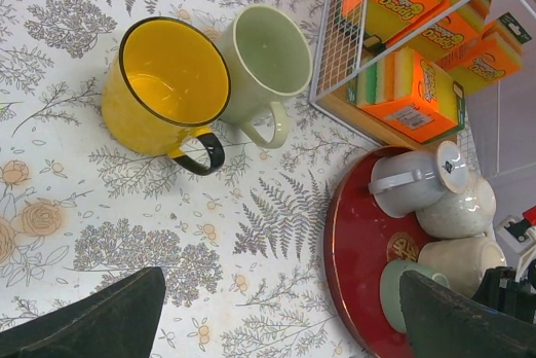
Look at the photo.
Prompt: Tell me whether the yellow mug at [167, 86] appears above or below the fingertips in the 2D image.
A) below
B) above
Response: B

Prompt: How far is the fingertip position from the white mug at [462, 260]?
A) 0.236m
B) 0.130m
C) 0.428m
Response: C

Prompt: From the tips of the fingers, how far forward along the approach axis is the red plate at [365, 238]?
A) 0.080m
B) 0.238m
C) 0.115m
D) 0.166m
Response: B

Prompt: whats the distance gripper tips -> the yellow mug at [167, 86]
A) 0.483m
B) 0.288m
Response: B

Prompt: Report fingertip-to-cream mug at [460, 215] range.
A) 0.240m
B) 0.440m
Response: B

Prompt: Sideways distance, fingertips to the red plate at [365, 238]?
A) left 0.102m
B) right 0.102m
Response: B

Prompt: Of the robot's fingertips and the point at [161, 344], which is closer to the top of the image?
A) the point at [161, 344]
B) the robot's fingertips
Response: B

